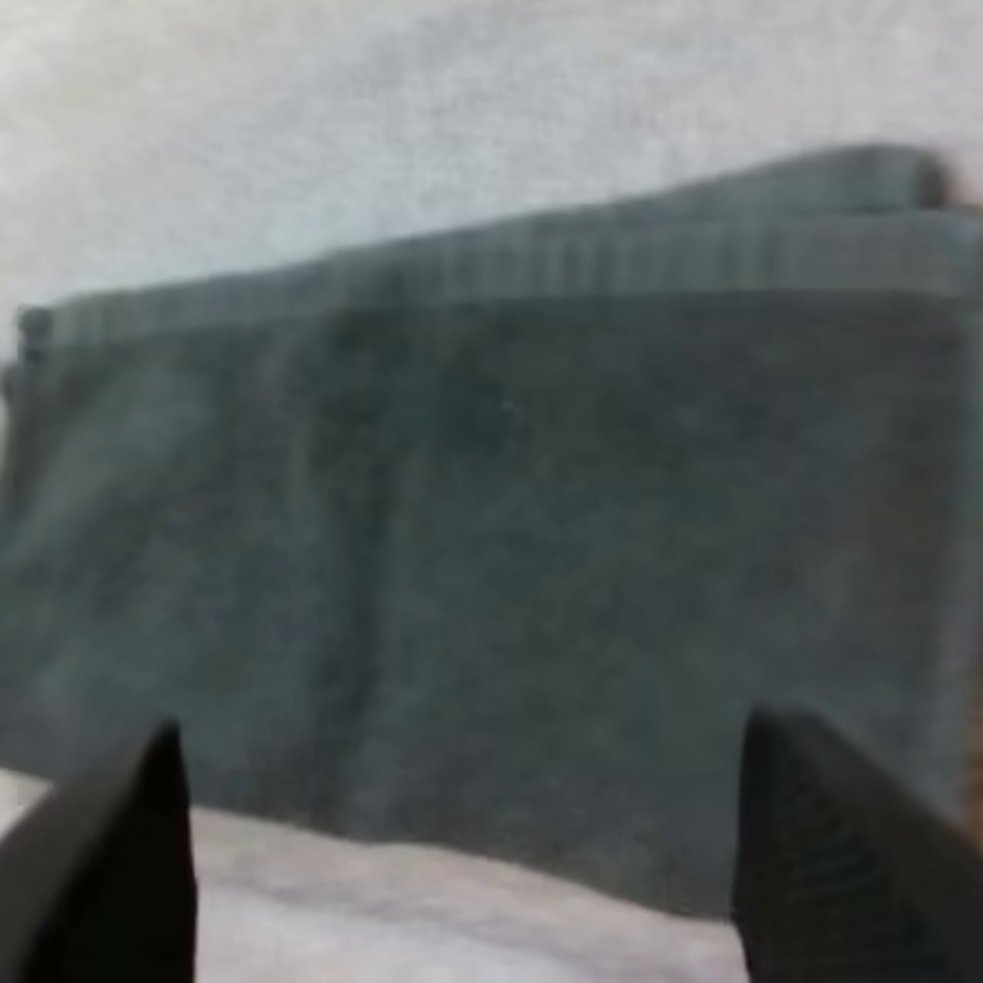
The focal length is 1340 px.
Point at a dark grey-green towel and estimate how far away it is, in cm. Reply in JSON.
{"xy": [463, 528], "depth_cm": 32.4}
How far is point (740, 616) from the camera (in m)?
0.28
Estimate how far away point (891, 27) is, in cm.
27.0
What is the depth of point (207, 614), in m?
0.38
